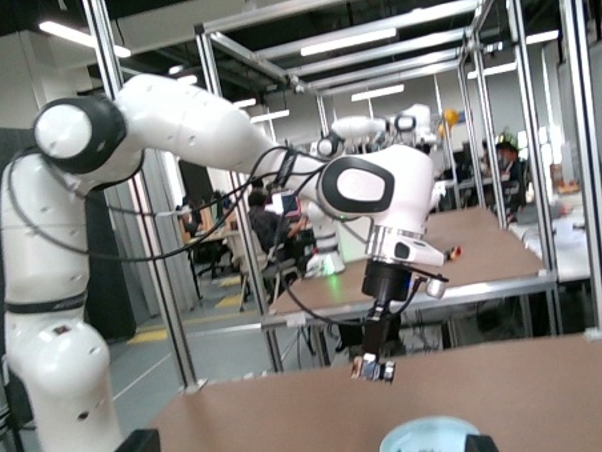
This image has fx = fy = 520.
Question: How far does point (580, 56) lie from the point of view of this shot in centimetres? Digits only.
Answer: 114.9

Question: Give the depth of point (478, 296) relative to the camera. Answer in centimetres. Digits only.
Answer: 193.3

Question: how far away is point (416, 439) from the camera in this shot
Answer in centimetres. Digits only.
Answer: 94.1

